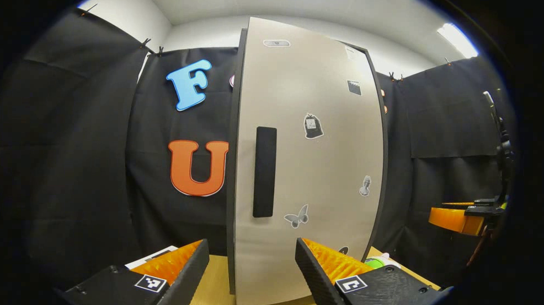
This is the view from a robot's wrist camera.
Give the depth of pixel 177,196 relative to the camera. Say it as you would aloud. Twenty-eight inches.
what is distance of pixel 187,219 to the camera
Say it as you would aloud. Twenty-seven inches.
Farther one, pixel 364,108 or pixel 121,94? Pixel 121,94.
